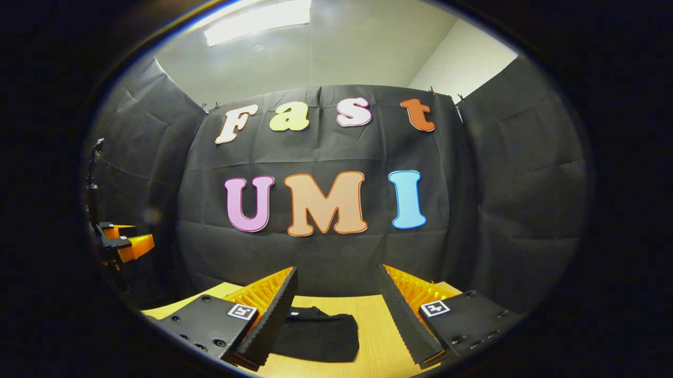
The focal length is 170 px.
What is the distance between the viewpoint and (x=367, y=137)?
76.4 cm

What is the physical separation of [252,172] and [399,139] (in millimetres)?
743

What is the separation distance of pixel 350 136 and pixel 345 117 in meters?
0.14

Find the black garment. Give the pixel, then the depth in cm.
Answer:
(320,331), 39.9 cm

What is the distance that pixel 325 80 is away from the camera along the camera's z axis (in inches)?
62.75

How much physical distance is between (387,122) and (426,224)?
59.6cm

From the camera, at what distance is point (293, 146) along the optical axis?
0.80m

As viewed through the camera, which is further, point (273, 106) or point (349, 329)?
point (273, 106)

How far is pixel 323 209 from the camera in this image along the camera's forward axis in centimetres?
74.3

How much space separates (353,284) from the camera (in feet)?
2.30

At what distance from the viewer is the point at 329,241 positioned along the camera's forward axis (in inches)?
28.66

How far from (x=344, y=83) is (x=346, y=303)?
2.42 meters

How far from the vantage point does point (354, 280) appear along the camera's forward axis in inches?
27.71

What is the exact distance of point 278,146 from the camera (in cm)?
80.0

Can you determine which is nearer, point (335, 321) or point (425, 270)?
point (335, 321)

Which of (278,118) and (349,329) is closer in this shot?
(349,329)

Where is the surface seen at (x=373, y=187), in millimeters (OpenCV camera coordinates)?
(182, -90, 744)

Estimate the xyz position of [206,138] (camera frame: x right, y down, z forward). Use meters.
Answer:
(-0.820, -0.499, 0.829)
